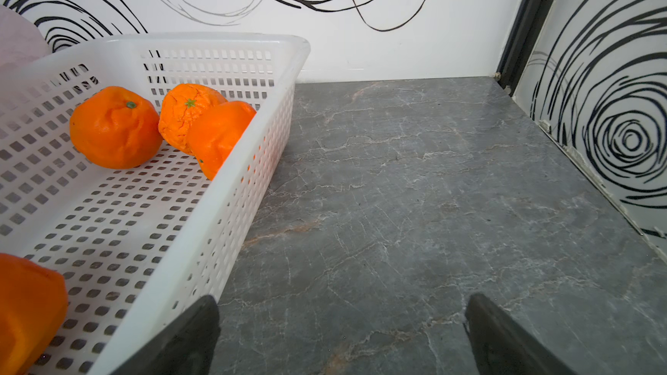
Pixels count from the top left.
**Question:** Are my fingertips within 7 inches of the white perforated plastic basket at (x=141, y=233)? (Y/N)
**Answer:** N

**Question:** how much left or right till im lined up with the orange at (x=113, y=127)
Tell me briefly.
**Answer:** 8.7 inches left, more or less.

**Question:** How far forward until the jaws are level with the orange at (x=113, y=127)? Tell me briefly.
**Answer:** Looks like 6.5 inches.

